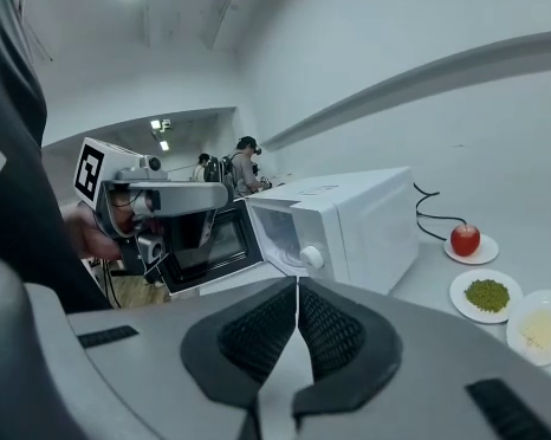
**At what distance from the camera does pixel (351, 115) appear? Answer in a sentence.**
Pixel (351, 115) lies at roughly 122.1 centimeters from the camera.

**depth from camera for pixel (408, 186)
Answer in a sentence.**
The distance from the camera to pixel (408, 186) comes out to 33.0 centimeters.

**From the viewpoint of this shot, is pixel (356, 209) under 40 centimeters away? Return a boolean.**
True

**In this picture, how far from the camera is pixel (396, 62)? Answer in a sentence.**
The camera sees pixel (396, 62) at a depth of 64.9 centimeters.

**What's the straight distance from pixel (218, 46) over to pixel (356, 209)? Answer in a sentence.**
In the real scene, pixel (218, 46) and pixel (356, 209) are separated by 320.2 centimeters, point to point.

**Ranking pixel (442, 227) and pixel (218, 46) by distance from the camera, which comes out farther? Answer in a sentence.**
Ranking pixel (442, 227) and pixel (218, 46) by depth, the farther comes out as pixel (218, 46).

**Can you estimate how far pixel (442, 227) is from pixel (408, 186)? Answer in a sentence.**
The straight-line distance between pixel (408, 186) and pixel (442, 227) is 32.8 centimeters.

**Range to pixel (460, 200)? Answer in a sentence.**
The range from the camera to pixel (460, 200) is 76.7 centimeters.

